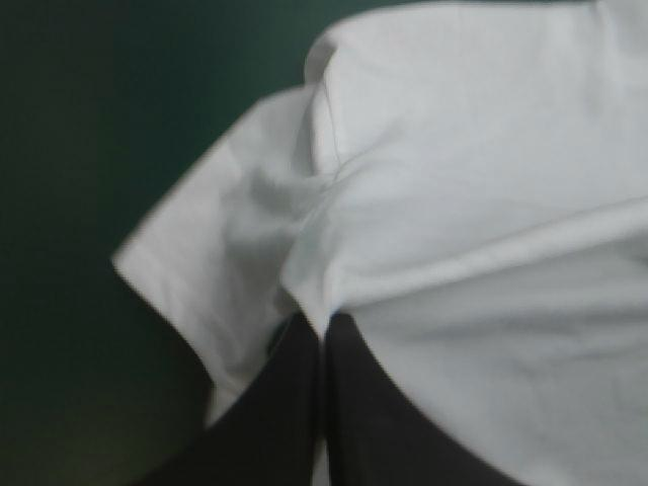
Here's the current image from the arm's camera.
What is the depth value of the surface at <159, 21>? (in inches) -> 13.2 inches
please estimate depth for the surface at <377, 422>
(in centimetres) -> 7.3 centimetres
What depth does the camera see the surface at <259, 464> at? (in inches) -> 2.4 inches
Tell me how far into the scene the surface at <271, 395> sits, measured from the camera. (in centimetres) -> 8.1 centimetres
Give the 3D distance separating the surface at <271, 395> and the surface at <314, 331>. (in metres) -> 0.025 metres
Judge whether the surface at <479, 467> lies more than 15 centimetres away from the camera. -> no
